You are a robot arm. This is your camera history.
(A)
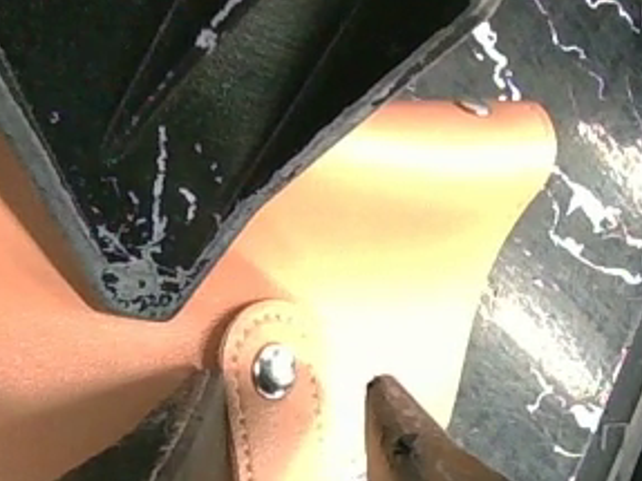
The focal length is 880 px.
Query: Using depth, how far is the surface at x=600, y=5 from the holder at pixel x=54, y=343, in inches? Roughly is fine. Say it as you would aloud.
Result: seven inches
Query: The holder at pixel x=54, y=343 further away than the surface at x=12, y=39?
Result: yes
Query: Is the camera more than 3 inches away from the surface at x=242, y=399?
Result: yes
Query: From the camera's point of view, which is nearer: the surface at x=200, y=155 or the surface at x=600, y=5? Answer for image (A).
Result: the surface at x=200, y=155
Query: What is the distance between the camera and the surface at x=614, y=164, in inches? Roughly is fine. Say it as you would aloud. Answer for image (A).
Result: nine inches
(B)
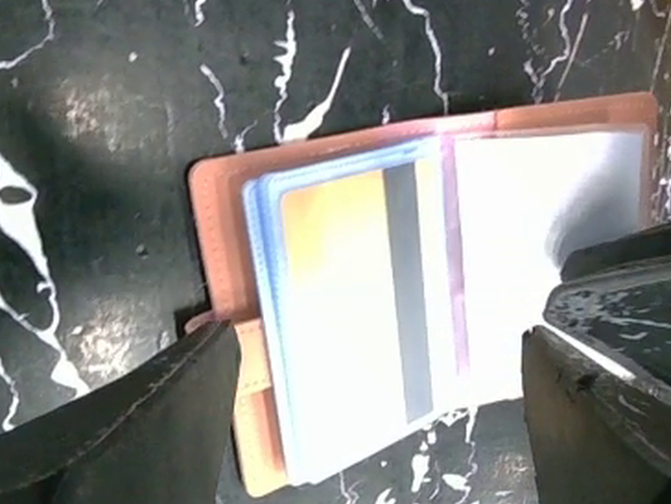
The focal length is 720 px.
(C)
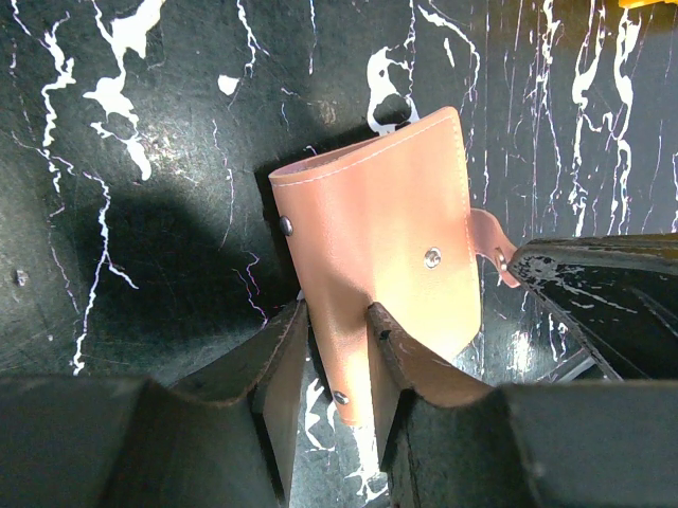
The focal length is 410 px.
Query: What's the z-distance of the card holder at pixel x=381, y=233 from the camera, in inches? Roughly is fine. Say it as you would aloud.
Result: five inches
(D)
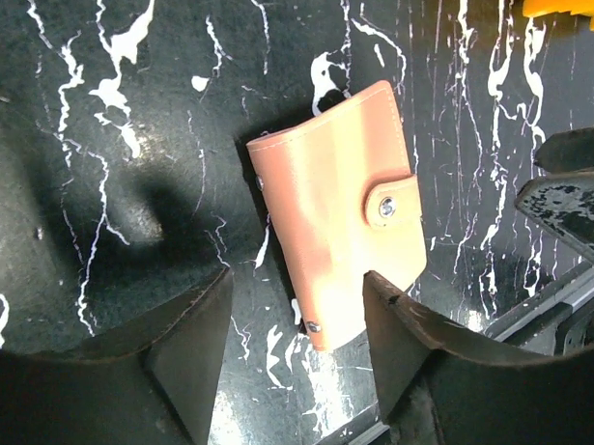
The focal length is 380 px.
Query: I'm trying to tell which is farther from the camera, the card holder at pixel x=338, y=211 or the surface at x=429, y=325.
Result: the card holder at pixel x=338, y=211
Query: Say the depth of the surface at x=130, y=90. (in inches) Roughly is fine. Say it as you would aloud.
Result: five inches
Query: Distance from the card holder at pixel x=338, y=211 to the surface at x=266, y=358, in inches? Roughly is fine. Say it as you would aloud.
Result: three inches
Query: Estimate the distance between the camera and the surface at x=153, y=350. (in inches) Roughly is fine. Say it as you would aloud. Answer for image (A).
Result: six inches
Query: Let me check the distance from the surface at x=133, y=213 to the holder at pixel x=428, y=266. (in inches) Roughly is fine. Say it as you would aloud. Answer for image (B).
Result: four inches
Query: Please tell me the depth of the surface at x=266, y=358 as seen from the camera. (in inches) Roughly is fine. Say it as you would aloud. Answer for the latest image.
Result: seven inches
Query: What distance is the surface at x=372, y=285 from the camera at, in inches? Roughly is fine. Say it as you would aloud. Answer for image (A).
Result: six inches
